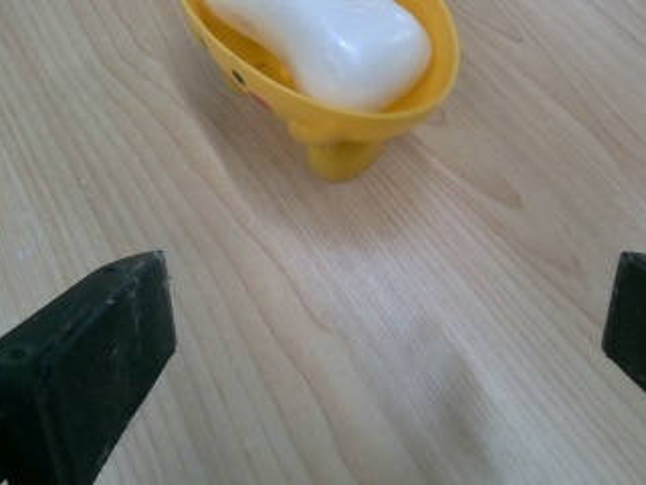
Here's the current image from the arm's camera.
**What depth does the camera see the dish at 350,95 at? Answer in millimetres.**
roughly 143 mm

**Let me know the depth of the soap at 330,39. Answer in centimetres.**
roughly 14.6 cm

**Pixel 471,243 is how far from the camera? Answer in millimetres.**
roughly 173 mm

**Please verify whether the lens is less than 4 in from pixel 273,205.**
no

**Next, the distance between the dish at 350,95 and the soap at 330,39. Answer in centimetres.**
roughly 2.1 cm

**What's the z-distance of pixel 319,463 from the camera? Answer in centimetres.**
roughly 14.7 cm

